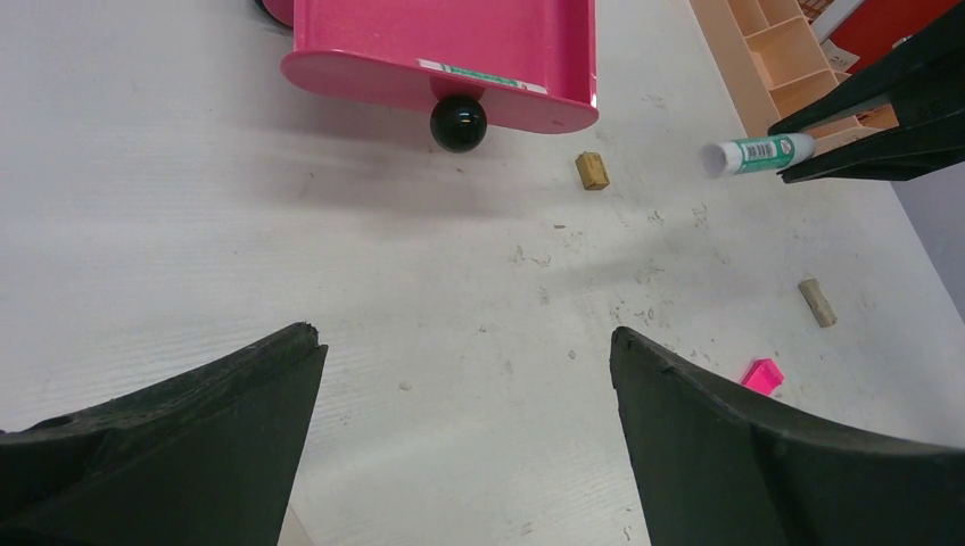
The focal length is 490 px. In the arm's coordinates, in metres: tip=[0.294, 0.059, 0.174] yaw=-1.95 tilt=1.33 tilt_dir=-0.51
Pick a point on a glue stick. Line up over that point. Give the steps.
Glue stick: pixel (742, 156)
Spot straight below the gripper: (340, 410)
Error right in the image ≈ 0.160 m
Error up in the image ≈ 0.121 m
Image right, in the arm's axes = (cos(yaw), sin(yaw)) = (cos(-1.95), sin(-1.95)) = (-0.370, -0.929)
Image up, in the arm's axes = (-sin(yaw), cos(yaw)) = (0.929, -0.370)
Move = error right · image right + error up · image up = 0.160 · (-0.370, -0.929) + 0.121 · (0.929, -0.370) = (0.053, -0.193) m
Goal = tip + move = (0.294, 0.059) + (0.053, -0.193) = (0.347, -0.134) m
Distance to move = √(0.053² + (-0.193)²) = 0.200 m
Lined up before moving (within 0.02 m)? 0.200 ≥ 0.02, so no
